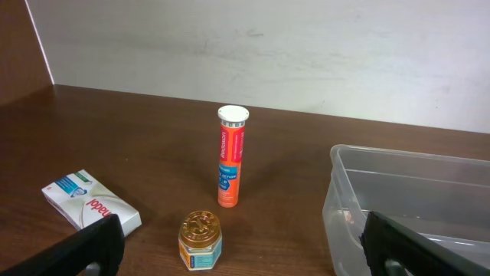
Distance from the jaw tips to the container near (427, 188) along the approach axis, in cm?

18.7 centimetres.

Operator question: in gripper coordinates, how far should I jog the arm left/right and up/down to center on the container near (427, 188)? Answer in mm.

Right: 235 millimetres / down: 127 millimetres.

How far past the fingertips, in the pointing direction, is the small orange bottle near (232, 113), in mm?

190 millimetres.

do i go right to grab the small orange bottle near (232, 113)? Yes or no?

No.

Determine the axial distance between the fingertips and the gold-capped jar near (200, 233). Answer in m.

0.101 metres.

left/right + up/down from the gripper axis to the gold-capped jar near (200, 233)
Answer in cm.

Left: 4.3 centimetres / down: 11.3 centimetres.

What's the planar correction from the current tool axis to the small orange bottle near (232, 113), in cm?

Left: 1.5 centimetres / down: 2.5 centimetres.

